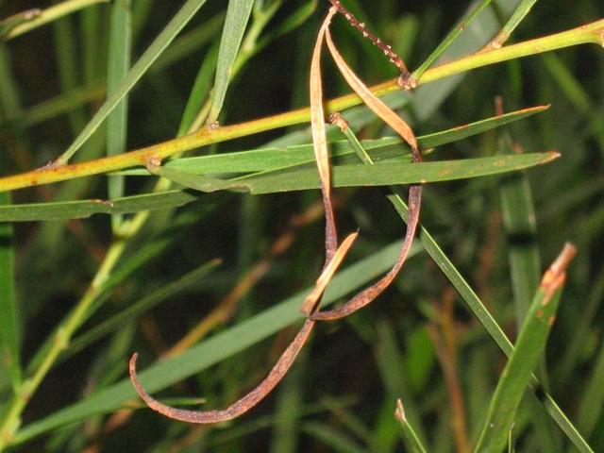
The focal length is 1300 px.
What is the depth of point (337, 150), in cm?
25.6
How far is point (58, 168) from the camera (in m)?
0.255
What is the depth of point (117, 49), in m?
0.304
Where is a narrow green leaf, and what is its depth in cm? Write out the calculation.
Location: (335, 151)
Edges: (120, 174), (546, 106)
Span in pixels = sqrt((546 - 120)^2 + (174 - 106)^2) = 431 px
Physical span ≈ 8.3 cm
Distance from the camera = focal length * physical span / span in pixels = 1300 * 8.3 / 431 = 25.0 cm
